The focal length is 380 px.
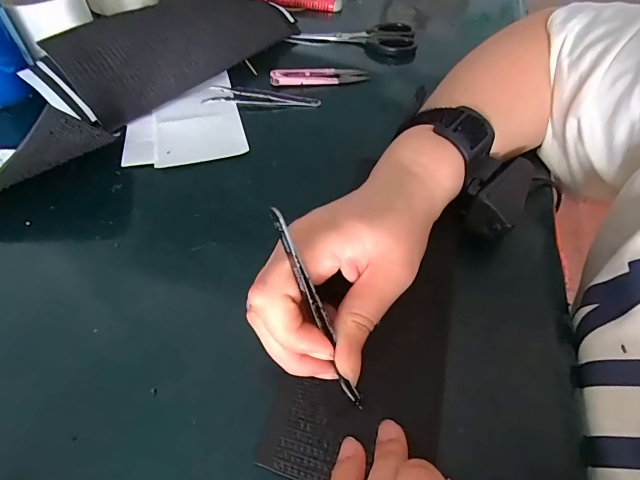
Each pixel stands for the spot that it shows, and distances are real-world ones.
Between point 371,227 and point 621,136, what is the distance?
18.7cm

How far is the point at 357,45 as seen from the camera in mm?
453

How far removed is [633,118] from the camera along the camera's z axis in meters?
0.235

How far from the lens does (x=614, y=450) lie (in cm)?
19.6

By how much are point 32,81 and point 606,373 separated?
49.3cm

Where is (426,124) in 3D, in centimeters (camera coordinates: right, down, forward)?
(7.1, -7.7, 25.4)

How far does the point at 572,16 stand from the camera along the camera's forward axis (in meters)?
0.275

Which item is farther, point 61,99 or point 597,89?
point 61,99

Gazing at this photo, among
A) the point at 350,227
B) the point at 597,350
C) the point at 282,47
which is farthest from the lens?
the point at 282,47

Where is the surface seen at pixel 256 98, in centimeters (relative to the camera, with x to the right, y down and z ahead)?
(-6.2, -13.9, 37.5)

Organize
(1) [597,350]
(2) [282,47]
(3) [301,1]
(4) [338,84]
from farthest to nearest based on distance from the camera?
(3) [301,1]
(2) [282,47]
(4) [338,84]
(1) [597,350]

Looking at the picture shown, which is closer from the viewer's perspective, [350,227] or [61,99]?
[350,227]

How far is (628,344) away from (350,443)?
160 millimetres

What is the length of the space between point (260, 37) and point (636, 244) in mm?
408

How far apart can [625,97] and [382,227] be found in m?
0.182

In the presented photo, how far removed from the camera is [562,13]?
27.7 centimetres

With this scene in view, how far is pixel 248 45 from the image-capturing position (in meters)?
0.435

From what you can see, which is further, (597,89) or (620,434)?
(597,89)

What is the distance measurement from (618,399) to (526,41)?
25.7 centimetres

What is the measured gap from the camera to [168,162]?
315mm

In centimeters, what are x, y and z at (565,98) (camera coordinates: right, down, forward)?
(17.2, -9.9, 26.8)

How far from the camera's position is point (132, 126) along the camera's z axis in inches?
13.68

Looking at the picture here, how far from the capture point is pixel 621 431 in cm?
19.7
